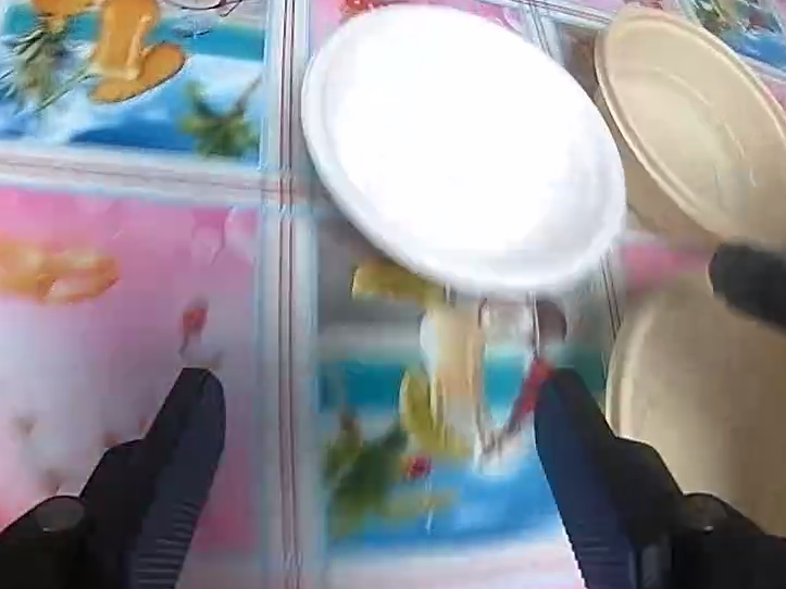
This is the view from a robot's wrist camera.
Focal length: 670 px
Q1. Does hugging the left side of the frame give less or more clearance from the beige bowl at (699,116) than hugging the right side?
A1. more

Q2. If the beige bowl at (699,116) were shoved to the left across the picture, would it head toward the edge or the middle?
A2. the middle

